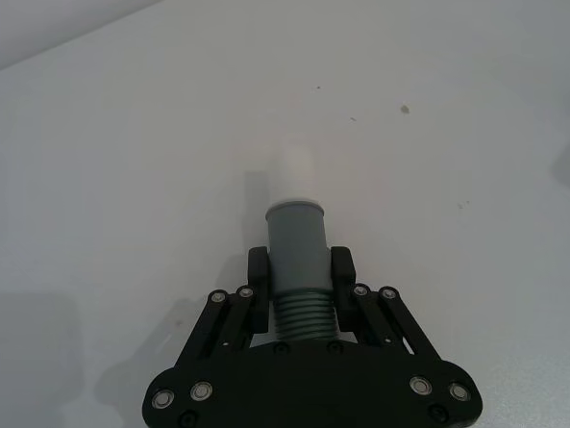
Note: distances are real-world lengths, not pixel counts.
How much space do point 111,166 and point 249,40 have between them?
118 millimetres

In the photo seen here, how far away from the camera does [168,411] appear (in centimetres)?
10.1

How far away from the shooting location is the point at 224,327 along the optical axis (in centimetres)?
13.9

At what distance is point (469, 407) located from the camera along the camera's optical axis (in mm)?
101

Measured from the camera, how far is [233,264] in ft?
0.616

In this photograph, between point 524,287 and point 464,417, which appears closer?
point 464,417

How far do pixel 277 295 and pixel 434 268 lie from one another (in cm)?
7.4

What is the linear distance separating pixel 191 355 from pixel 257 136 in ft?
0.416

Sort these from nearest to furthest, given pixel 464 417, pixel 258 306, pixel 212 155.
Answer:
pixel 464 417 < pixel 258 306 < pixel 212 155

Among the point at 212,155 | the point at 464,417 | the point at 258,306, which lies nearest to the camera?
the point at 464,417

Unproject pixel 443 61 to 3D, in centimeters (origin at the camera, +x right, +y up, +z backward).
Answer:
(10.1, 9.8, -24.1)

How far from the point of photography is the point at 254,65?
0.768ft

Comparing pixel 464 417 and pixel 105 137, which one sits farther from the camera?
pixel 105 137

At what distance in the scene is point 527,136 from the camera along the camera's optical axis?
0.220 meters

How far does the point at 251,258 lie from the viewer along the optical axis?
16.1 cm

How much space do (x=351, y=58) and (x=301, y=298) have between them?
156 millimetres

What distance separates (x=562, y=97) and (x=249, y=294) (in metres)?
0.239

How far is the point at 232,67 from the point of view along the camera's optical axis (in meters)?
0.236

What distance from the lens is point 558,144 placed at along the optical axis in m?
0.221

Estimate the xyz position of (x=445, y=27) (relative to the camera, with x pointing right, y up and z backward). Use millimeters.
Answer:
(110, 128, -258)

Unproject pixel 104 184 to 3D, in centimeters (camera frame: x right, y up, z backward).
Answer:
(-9.7, 1.6, -20.2)

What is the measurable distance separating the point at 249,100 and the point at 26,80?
0.153 metres

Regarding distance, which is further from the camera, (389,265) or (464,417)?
(389,265)
